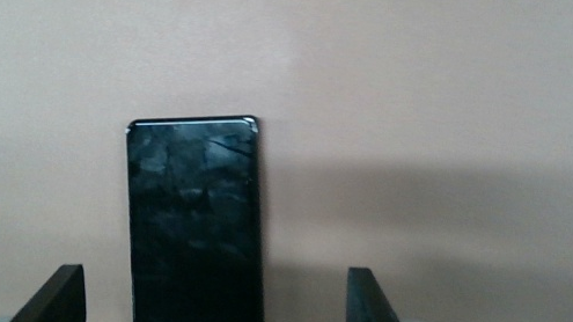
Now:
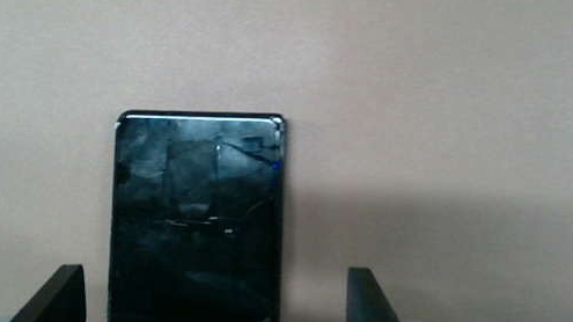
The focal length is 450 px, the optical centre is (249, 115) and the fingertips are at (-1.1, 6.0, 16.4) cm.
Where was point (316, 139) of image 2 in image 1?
[283, 132]
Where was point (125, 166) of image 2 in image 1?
[136, 163]
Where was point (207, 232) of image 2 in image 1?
[202, 210]
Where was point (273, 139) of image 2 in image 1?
[247, 135]
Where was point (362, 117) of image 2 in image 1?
[321, 112]
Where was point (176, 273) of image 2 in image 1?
[181, 243]
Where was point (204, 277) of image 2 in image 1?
[203, 245]
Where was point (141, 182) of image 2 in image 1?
[149, 175]
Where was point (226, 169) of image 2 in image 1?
[213, 161]
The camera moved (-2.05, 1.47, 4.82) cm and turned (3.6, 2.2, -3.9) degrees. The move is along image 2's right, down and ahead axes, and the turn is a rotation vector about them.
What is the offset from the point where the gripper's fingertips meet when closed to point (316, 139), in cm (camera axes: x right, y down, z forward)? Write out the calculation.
Match in image 1: (283, 132)
Lens distortion: small
Without the rotation = (283, 132) rotated by (-3.6, -2.2, 3.9) degrees = (264, 162)
Shift in x = 264 − 316 = -52 px
Pixels from centre = 264 − 249 = 15 px
Depth = (focal length × move right − pixels from centre × move ahead) / shift = (450 × (-2.05) − 15 × 4.82) / (-52) = (-922.5 − 72.3) / (-52) = -994.8 / (-52) = 19.1 cm
Right of the camera = (x − centre x) × depth / focal length = (316 − 249) × 19.1 / 450 = 2.8 cm
Down from the camera = (y − centre y) × depth / focal length = (139 − 115) × 19.1 / 450 = 1.0 cm
From the fingertips = (right, down, depth) − fingertips = (2.8, 1.0, 19.1) − (-1.1, 6.0, 16.4) = (3.9, -5.0, 2.7) cm
Between the fingers? no
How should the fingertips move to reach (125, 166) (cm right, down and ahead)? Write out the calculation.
Match in image 1: (136, 163)
Lens distortion: small
Without the rotation = (136, 163) rotated by (-3.6, -2.2, 3.9) degrees = (112, 184)
Shift in y = 184 − 166 = 18 px
Pixels from centre = 184 − 115 = 69 px
Depth = (focal length × move down − pixels from centre × move ahead) / shift = (450 × 1.47 − 69 × 4.82) / 18 = (661.5 − 332.58) / 18 = 328.92 / 18 = 18.3 cm
Right of the camera = (x − centre x) × depth / focal length = (125 − 249) × 18.3 / 450 = -5.0 cm
Down from the camera = (y − centre y) × depth / focal length = (166 − 115) × 18.3 / 450 = 2.1 cm
From the fingertips = (right, down, depth) − fingertips = (-5.0, 2.1, 18.3) − (-1.1, 6.0, 16.4) = (-3.9, -3.9, 1.9) cm
Between the fingers? no
